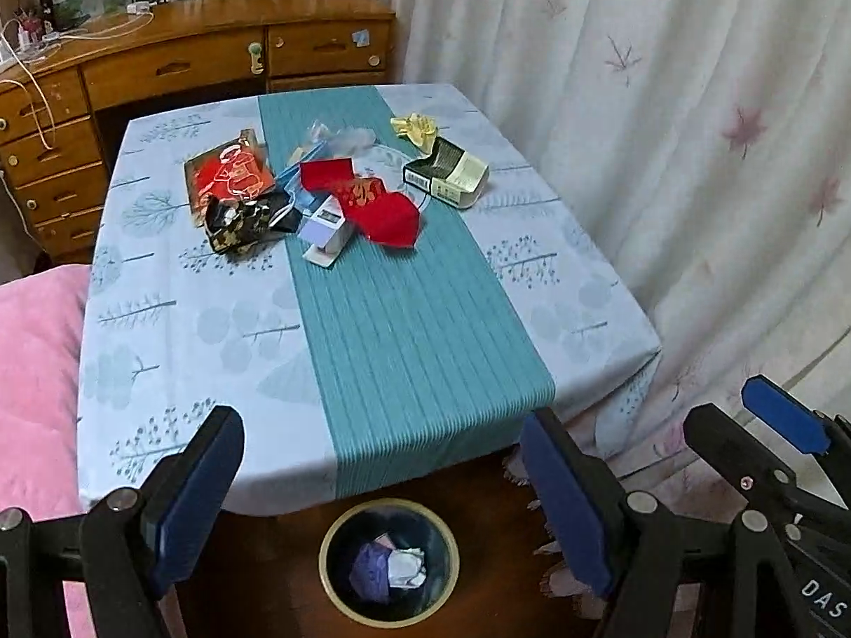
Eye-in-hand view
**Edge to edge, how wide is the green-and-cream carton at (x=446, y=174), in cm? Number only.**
9.9

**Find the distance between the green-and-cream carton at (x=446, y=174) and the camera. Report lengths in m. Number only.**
0.574

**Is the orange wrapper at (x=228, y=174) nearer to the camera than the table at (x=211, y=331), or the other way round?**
table

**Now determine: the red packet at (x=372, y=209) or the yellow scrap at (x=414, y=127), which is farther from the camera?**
yellow scrap

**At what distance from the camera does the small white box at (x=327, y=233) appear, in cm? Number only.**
46.1

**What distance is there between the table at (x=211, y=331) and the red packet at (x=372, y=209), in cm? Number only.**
22.9

